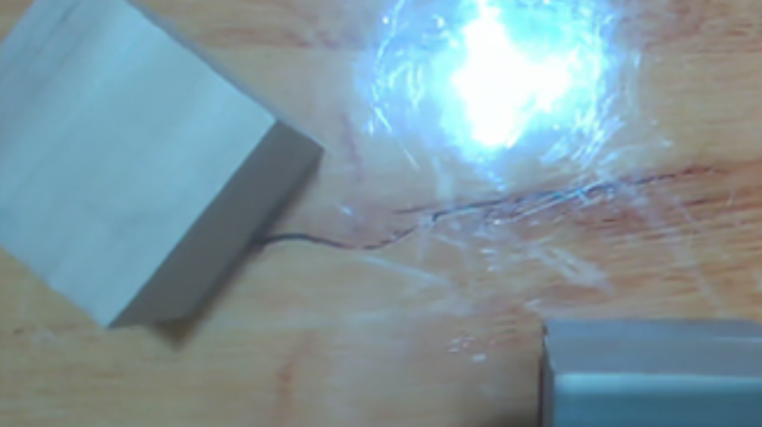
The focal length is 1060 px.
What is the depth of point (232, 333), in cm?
29.5
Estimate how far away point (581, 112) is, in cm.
29.8
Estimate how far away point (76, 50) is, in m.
0.24
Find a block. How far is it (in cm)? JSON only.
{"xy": [107, 154], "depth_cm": 23.8}
